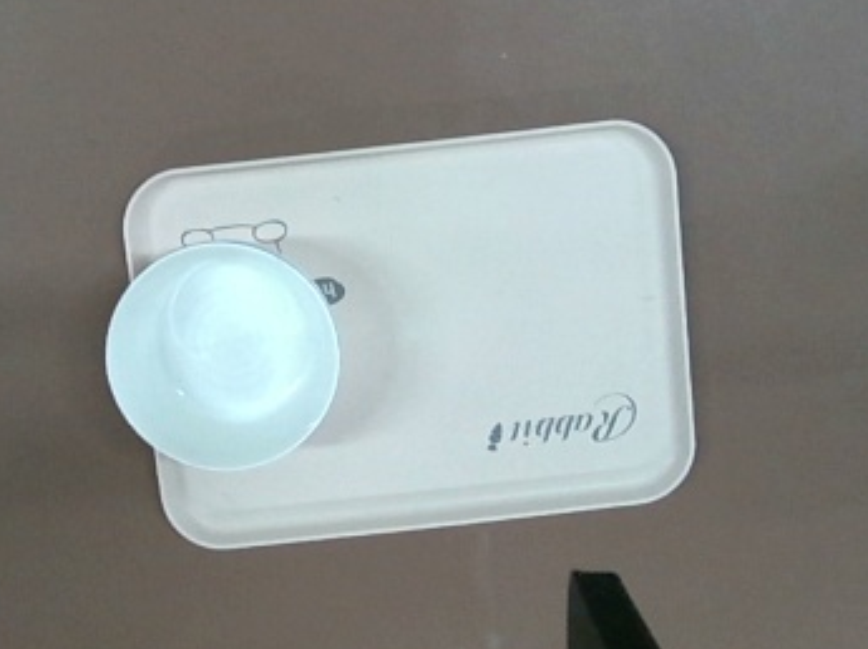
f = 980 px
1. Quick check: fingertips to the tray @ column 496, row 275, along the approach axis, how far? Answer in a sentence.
Along the tool axis, the tray @ column 496, row 275 sits beyond the tool tip by 15.1 inches.
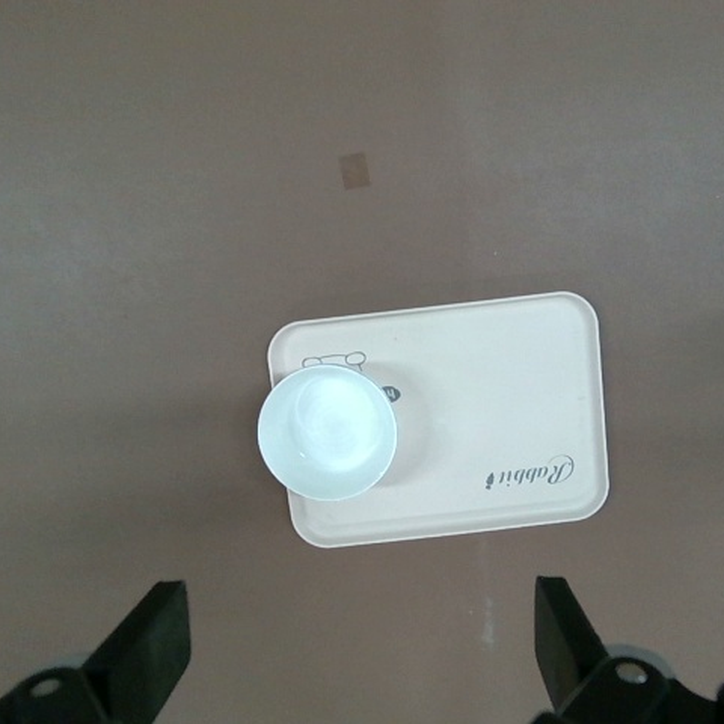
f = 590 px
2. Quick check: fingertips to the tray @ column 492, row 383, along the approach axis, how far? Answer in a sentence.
Along the tool axis, the tray @ column 492, row 383 sits beyond the tool tip by 15.2 inches.
